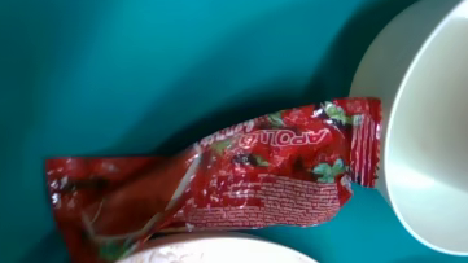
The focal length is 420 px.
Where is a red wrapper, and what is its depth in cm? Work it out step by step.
Location: (267, 175)
Edges: (55, 217), (379, 151)
Size in the image = sqrt((379 - 55)**2 + (217 - 151)**2) = 331 px
Physical size ~ 13.2 cm
Depth = focal length * physical size / size in the image = 420 * 13.2 / 331 = 16.7 cm
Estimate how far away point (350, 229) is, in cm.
22.8
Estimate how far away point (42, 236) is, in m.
0.19
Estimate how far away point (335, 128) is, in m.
0.15
